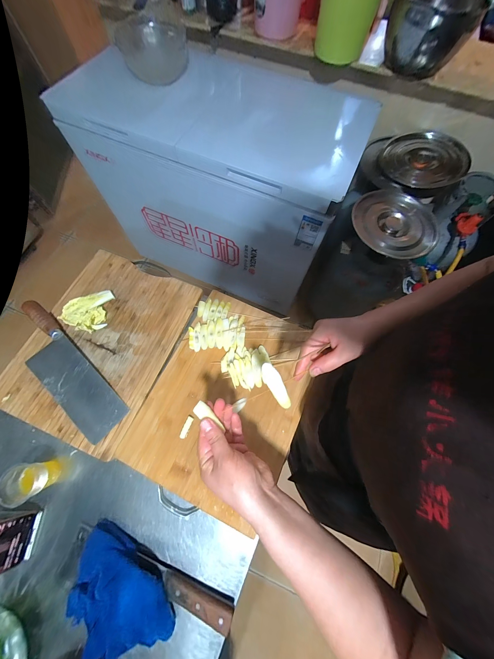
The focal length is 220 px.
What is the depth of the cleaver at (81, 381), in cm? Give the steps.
Edges: (22, 305), (118, 424)
Physical size ≈ 30.9 cm
Size in pixels = √((118 - 22)² + (424 - 305)²) = 153 px
Distance from the camera = focal length · physical size / size in pixels = 220 · 30.9 / 153 = 44.4 cm
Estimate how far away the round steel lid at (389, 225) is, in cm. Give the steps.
Edges: (352, 223), (437, 224)
Physical size ≈ 29.8 cm
Size in pixels = √((437 - 352)² + (224 - 223)²) = 85 px
Distance from the camera = focal length · physical size / size in pixels = 220 · 29.8 / 85 = 77.1 cm
